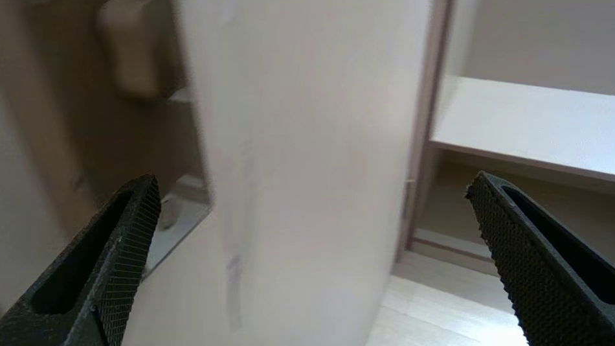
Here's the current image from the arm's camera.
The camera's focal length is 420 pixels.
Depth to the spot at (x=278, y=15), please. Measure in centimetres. 33
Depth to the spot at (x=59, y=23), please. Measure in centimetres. 13
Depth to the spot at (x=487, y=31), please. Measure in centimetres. 138
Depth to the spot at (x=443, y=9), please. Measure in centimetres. 95
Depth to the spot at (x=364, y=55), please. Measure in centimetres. 58
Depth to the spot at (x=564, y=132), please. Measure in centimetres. 123
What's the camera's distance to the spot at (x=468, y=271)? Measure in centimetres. 136
